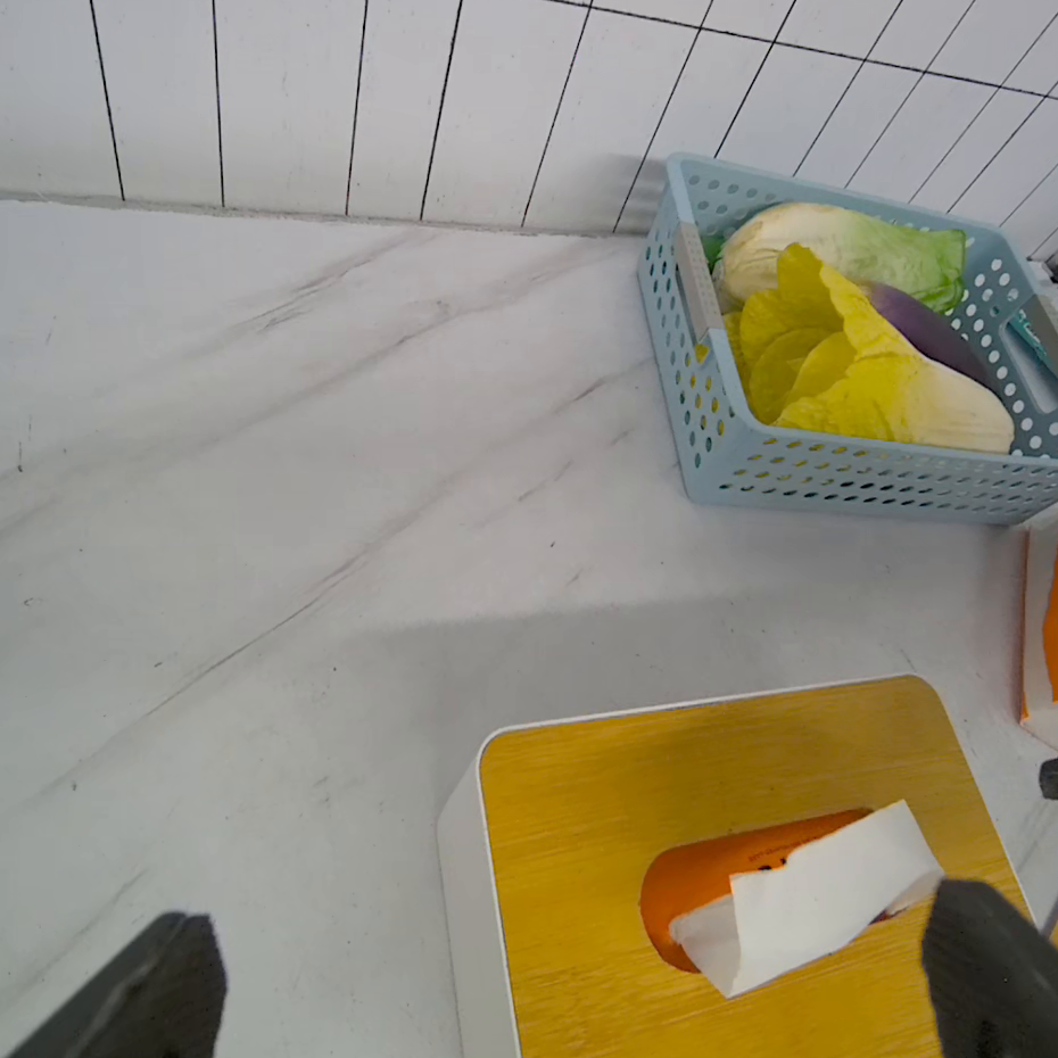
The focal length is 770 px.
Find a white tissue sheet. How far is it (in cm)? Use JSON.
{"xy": [851, 877], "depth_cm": 22.0}
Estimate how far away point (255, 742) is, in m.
0.33
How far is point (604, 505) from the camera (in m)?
0.45
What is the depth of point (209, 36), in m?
0.41
